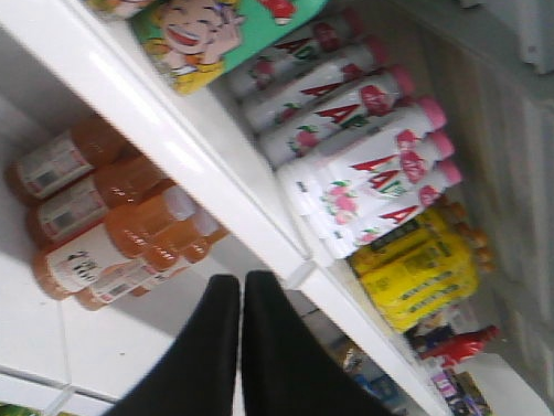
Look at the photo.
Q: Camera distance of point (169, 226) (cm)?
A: 62.7 cm
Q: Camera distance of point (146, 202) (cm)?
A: 61.4 cm
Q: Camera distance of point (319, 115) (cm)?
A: 63.5 cm
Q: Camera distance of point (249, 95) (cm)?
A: 69.6 cm
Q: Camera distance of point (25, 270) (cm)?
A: 62.3 cm
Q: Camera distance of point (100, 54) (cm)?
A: 28.4 cm
